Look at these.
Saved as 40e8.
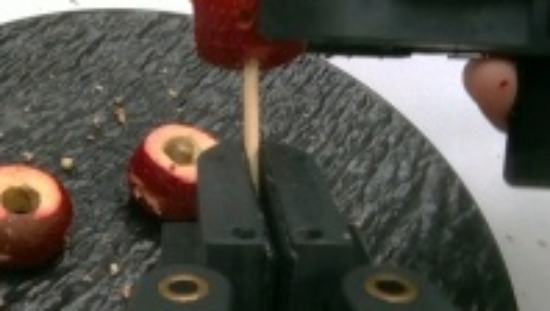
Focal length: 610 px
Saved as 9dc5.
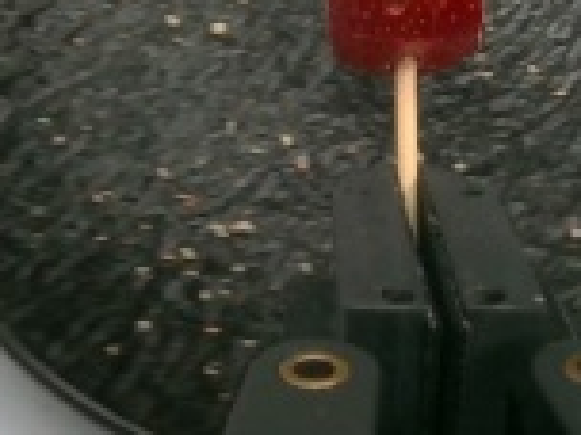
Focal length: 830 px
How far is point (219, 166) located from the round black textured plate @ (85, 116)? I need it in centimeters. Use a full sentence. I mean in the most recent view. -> A string stretched from point (219, 166) to the round black textured plate @ (85, 116) would measure 3 centimetres.
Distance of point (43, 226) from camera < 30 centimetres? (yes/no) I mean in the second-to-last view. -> Yes
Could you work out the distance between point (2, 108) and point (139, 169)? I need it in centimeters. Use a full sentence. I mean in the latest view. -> Point (139, 169) lies at a distance from point (2, 108) of about 3 centimetres.
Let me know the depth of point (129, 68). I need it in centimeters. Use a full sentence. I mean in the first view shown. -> Point (129, 68) appears at a camera distance of 23 centimetres.
